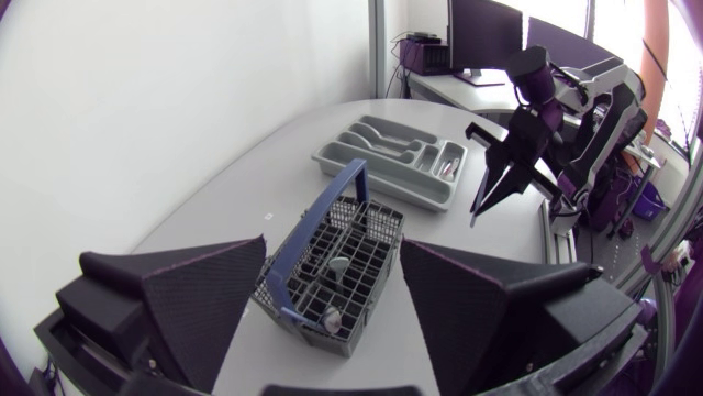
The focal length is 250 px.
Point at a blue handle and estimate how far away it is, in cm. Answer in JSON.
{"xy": [355, 169], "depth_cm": 31.6}
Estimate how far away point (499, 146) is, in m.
0.27
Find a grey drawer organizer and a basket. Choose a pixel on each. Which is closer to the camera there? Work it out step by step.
Grey drawer organizer: at (406, 154), depth ≈ 64.3 cm
Basket: at (347, 227), depth ≈ 35.4 cm
Compare the depths: 35.4 < 64.3
Answer: basket
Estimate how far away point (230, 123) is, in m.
0.70
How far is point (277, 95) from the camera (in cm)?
85.1
